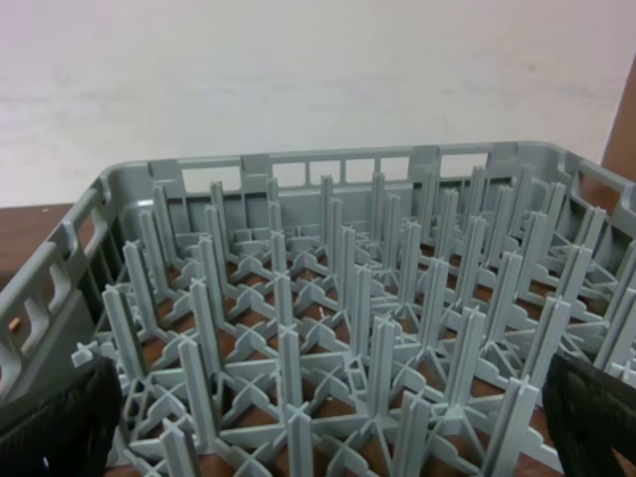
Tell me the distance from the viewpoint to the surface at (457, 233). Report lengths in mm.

~465 mm

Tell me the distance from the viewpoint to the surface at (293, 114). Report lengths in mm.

~561 mm

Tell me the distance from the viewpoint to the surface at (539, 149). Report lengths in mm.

~463 mm

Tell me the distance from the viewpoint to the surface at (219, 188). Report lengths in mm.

~434 mm

